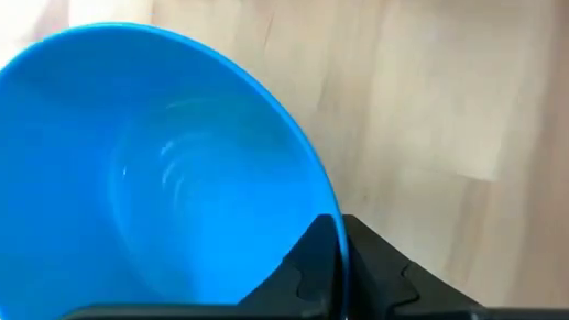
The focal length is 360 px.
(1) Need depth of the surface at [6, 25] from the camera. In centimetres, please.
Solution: Approximately 20.8 cm.
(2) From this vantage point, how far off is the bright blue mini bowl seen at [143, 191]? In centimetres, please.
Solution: Somewhere near 15.2 cm.
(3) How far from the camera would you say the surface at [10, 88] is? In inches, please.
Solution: 4.7 in or so.
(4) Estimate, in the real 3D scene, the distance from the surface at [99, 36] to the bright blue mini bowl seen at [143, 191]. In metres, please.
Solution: roughly 0.066 m
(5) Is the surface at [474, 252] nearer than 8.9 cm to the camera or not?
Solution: No
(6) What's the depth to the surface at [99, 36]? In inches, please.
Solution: I'd say 4.3 in.
